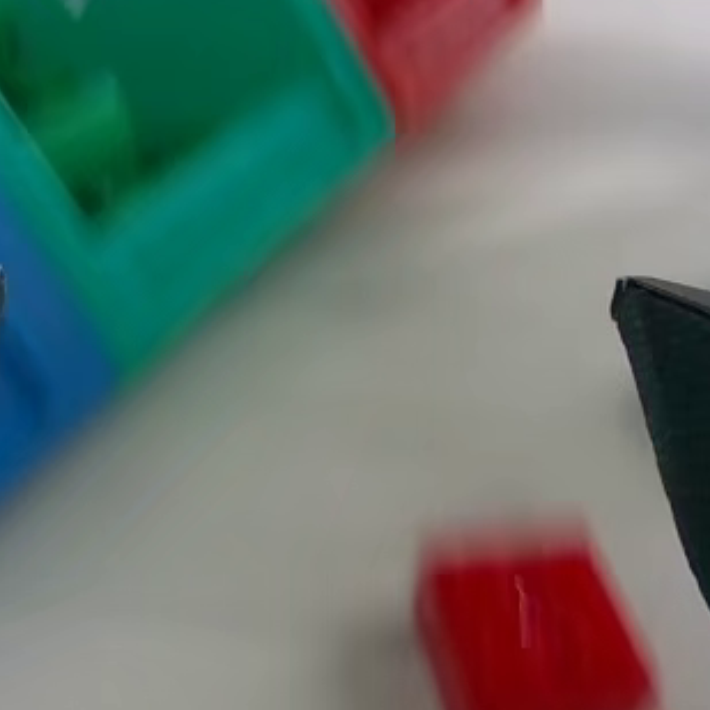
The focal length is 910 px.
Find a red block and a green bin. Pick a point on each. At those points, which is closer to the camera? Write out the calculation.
Red block: pixel (541, 674), depth ≈ 14.6 cm
Green bin: pixel (184, 196), depth ≈ 21.1 cm
Depths: 14.6 < 21.1
Answer: red block
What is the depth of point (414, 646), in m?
0.16
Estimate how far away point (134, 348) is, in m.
0.19
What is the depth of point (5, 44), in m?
0.31
